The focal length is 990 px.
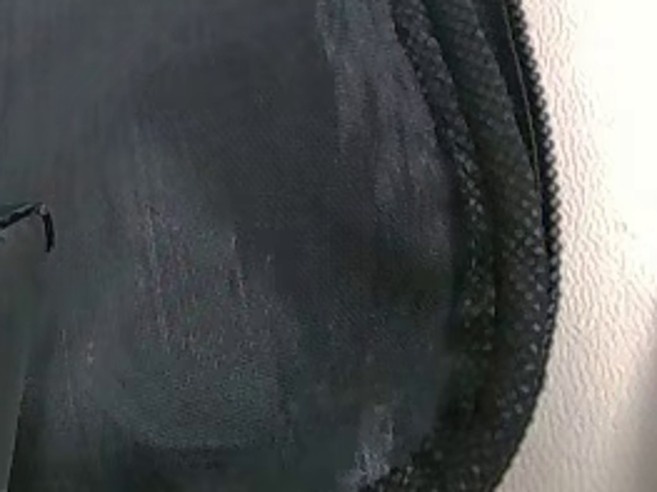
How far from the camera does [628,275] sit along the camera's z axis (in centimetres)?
10.5

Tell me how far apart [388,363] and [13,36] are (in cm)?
6.7

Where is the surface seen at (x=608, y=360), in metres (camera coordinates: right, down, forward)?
(0.028, 0.012, 0.103)

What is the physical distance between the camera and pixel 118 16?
127 millimetres

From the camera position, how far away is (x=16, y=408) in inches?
3.48

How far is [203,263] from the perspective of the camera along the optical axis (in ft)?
0.361

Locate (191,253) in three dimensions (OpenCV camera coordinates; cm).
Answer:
(-1.5, 0.1, 11.1)

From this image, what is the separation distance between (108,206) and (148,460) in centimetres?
3.1

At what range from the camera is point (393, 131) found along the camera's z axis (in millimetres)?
109

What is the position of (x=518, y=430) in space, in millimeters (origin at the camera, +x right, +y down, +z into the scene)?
(18, 18, 99)

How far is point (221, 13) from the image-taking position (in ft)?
0.400

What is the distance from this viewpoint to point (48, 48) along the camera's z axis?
0.127m

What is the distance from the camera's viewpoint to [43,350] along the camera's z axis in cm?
11.1

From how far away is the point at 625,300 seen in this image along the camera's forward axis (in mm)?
104

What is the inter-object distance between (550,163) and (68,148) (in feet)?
0.190

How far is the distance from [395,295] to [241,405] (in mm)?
20

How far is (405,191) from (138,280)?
0.032m

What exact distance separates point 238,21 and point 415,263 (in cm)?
3.9
